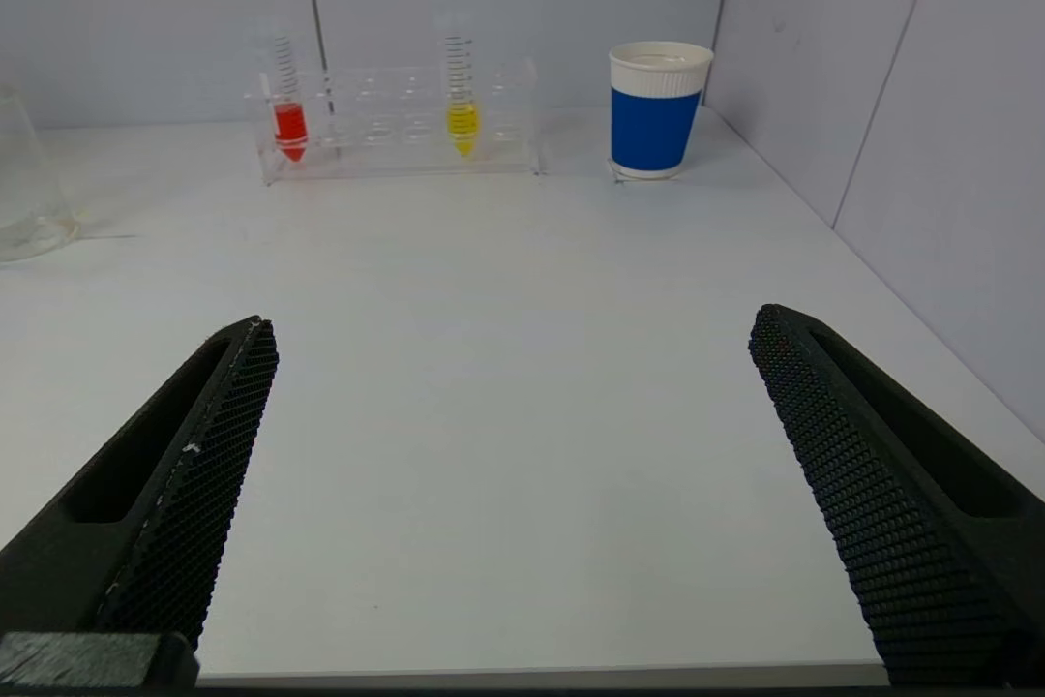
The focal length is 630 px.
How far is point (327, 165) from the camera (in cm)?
55.3
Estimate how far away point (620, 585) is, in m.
0.23
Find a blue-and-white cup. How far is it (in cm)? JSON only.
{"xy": [660, 69], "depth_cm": 45.4}
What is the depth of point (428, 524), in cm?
25.9
